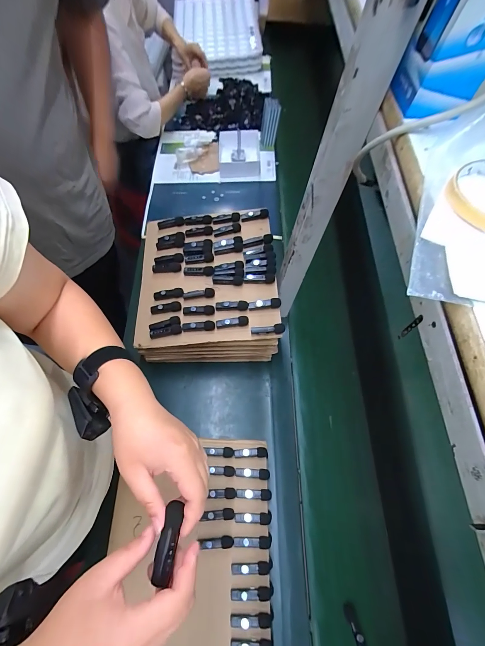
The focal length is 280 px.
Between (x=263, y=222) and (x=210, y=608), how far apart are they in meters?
0.77

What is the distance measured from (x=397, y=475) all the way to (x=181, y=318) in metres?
0.61

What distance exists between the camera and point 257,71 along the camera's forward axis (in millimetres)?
1271

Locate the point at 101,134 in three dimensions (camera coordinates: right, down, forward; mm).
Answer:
(-393, -494, 803)

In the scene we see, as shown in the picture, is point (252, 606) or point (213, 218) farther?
point (213, 218)

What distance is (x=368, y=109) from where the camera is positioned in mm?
359

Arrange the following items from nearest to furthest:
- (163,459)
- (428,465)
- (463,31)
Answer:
1. (163,459)
2. (463,31)
3. (428,465)

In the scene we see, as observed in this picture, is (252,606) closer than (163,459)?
No

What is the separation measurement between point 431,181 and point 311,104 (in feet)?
3.71

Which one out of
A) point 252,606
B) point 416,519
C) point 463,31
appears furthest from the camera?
point 416,519

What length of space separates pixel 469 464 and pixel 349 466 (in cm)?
58.4

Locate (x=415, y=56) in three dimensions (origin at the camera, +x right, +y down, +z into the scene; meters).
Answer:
(0.151, -0.236, 0.314)

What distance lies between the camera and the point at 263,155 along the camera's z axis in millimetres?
1035

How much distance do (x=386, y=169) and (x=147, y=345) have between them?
0.46 meters

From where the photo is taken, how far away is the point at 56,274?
33.3cm

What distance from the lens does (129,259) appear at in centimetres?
158.7

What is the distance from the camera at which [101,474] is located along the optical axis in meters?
0.38

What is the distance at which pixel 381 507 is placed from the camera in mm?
650

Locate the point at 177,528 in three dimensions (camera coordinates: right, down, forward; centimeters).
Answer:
(-6.0, 18.3, 22.2)

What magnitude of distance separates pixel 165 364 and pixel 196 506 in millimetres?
460

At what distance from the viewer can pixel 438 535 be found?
61.2 centimetres

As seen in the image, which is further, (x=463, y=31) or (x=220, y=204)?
(x=220, y=204)

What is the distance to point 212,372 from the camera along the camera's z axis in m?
0.66
